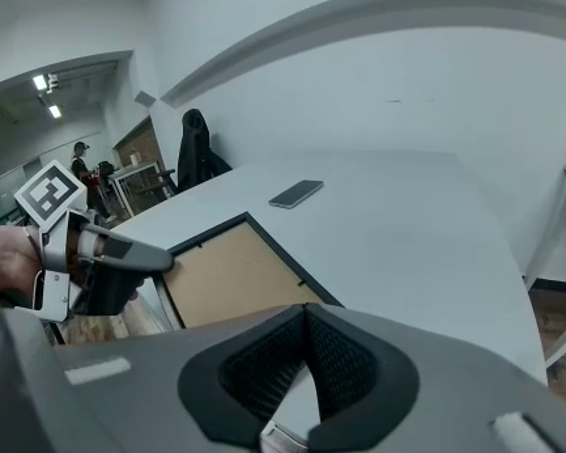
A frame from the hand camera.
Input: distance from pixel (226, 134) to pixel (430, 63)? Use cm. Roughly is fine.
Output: 148
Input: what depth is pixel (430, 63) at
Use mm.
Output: 525
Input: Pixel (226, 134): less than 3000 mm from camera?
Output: yes
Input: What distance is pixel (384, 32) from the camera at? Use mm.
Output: 560
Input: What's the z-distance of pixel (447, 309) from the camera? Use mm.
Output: 165
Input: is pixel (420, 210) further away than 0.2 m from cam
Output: yes
